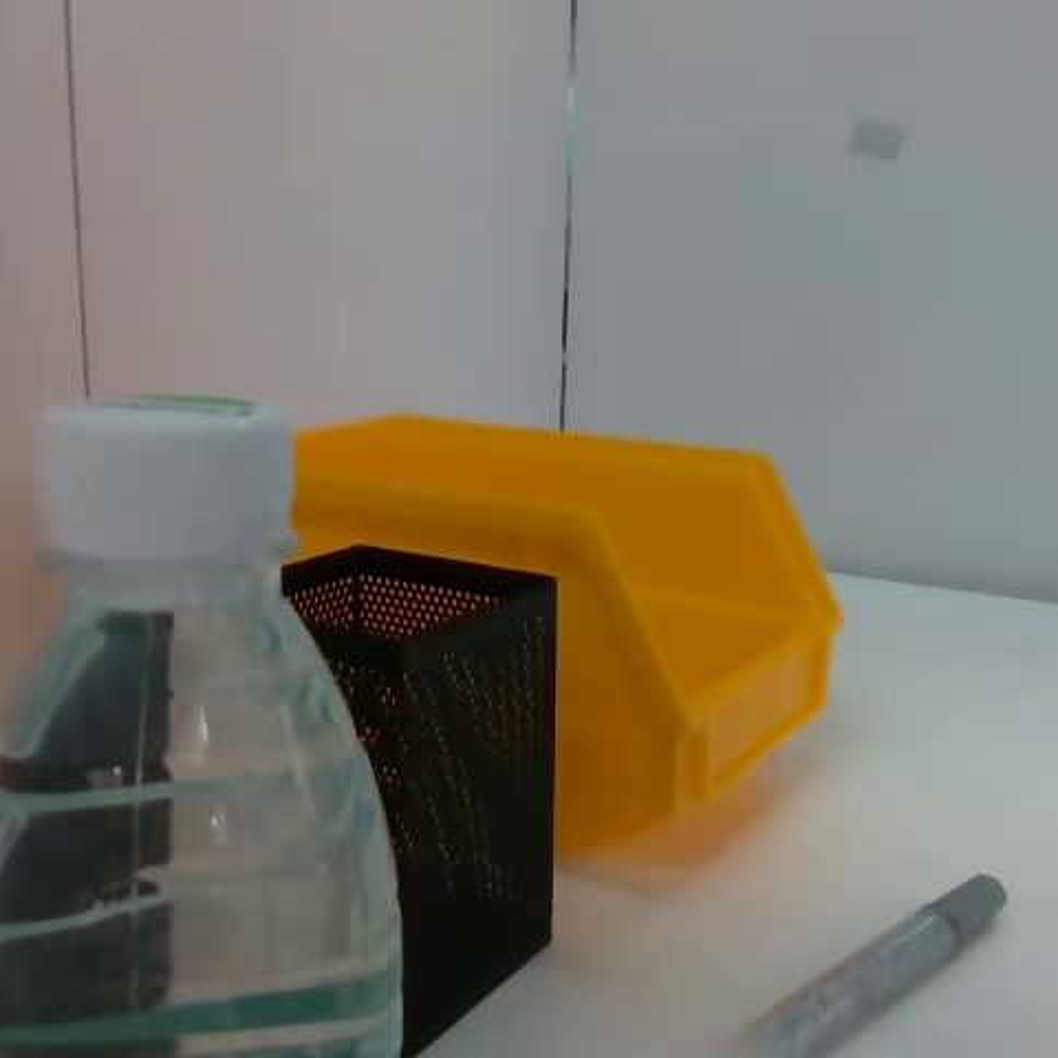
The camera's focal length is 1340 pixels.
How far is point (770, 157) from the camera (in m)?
0.812
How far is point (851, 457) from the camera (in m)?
0.828
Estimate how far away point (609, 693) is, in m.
0.413
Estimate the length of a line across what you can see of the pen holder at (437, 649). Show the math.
Real size ≈ 12.1 cm
Edge pixels: (410, 553), (517, 969)
Apparent size = √((517 − 410)² + (969 − 553)²) = 430 px
